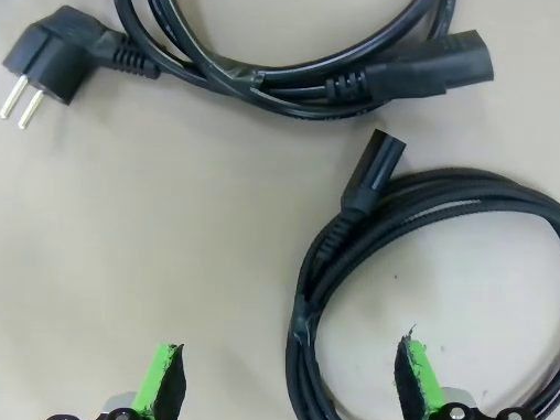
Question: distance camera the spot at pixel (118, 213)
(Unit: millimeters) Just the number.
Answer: 171

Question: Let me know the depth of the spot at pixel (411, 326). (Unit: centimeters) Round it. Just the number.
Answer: 17

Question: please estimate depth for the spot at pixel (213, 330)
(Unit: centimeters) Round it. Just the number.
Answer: 18

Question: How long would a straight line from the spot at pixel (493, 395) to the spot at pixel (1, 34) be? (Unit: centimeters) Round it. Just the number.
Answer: 32

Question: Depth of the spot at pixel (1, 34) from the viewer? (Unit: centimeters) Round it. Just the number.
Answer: 16

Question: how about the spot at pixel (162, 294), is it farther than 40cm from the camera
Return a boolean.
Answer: false

